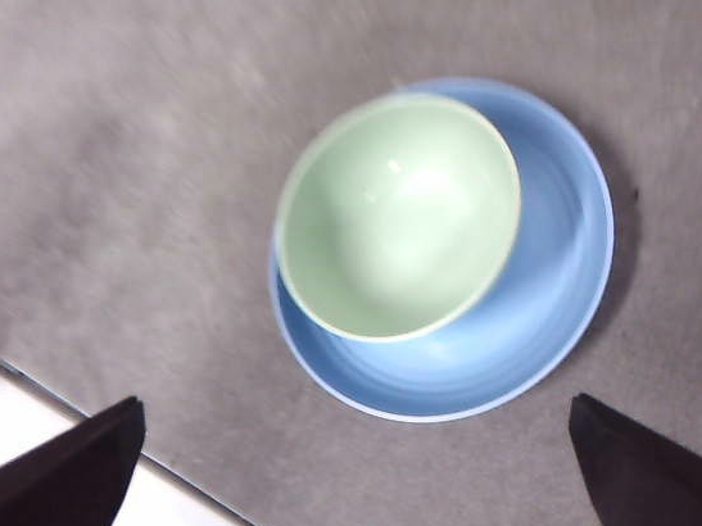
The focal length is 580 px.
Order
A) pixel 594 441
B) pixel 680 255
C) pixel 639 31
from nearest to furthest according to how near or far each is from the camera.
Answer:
pixel 594 441 < pixel 680 255 < pixel 639 31

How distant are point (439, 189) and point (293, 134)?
127 millimetres

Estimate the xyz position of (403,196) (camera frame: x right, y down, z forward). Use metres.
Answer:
(0.033, -0.041, 0.360)

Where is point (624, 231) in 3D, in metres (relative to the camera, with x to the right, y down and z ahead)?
(0.144, -0.017, 0.305)

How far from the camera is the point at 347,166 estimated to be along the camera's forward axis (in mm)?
350

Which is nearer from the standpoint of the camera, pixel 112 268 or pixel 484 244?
pixel 484 244

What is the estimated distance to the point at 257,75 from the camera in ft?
1.483

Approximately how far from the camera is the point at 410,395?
32.0cm

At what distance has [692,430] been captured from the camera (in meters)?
0.267

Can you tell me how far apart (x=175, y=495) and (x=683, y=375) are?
1.025ft

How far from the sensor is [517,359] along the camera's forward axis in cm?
30.2

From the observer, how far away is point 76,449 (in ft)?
0.321

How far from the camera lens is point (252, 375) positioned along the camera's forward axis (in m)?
0.381

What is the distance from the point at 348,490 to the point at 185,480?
120 mm

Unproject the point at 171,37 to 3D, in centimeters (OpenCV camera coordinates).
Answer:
(-15.6, -19.5, 51.0)

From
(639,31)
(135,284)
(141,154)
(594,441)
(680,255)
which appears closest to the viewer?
(594,441)

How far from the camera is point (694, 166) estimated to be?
29.7cm

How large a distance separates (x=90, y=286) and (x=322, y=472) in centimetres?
25.5

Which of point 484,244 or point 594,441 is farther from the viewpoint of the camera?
point 484,244

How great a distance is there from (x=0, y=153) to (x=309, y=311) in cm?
44.2

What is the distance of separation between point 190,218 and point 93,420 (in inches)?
13.57

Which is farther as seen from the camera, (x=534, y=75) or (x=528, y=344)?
(x=534, y=75)

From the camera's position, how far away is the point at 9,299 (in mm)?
511
